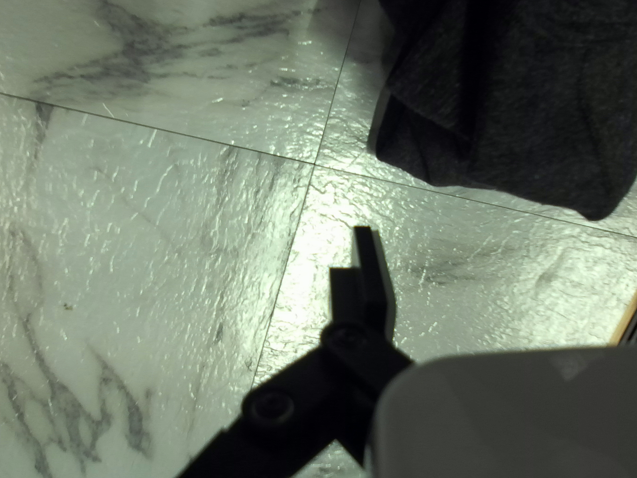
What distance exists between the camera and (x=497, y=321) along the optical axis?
0.356 m

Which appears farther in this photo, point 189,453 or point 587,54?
point 189,453

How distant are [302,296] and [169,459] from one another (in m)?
0.135

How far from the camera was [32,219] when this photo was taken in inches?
8.65

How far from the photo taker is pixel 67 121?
0.691 feet

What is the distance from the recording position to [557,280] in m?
0.362

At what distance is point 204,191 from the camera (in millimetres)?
244

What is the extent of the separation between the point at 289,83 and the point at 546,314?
0.888ft

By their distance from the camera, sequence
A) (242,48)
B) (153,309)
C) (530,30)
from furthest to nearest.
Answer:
(153,309), (242,48), (530,30)

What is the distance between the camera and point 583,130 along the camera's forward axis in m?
0.235

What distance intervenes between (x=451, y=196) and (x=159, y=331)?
0.193m

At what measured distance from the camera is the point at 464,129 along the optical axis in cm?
22.5

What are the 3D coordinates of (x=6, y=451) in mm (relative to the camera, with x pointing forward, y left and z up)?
(256, 171, -117)

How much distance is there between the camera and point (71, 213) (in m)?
0.225

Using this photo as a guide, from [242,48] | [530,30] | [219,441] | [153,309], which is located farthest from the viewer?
[153,309]

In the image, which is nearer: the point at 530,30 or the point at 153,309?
the point at 530,30

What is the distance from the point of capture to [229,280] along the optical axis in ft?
0.875

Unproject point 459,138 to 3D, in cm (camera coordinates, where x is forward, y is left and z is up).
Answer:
(23.5, -6.9, 4.9)

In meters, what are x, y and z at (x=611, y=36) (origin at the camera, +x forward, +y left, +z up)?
(0.215, -0.129, 0.090)

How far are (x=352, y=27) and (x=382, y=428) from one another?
217 mm

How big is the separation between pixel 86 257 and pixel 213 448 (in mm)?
179

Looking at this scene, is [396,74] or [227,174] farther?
[227,174]

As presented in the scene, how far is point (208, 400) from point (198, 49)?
20.0cm
